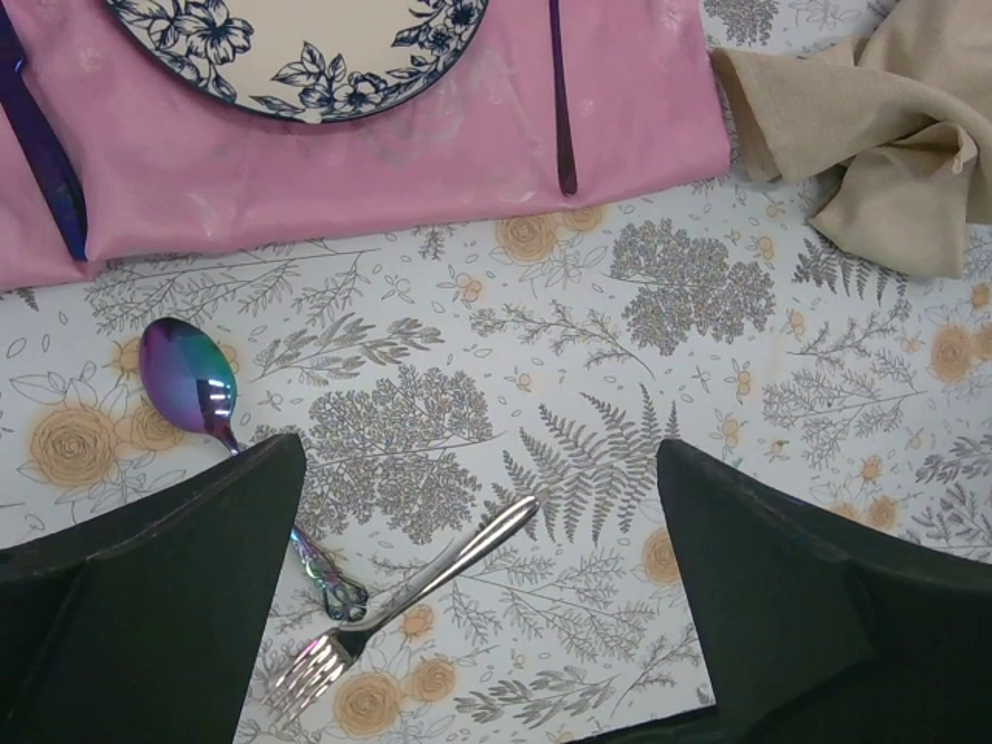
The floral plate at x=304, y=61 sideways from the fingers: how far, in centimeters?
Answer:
9.8 centimeters left
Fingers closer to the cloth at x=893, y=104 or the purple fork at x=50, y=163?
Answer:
the purple fork
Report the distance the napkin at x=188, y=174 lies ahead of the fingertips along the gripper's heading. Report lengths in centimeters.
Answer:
about 19.6 centimeters
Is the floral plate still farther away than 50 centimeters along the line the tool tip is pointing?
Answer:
no
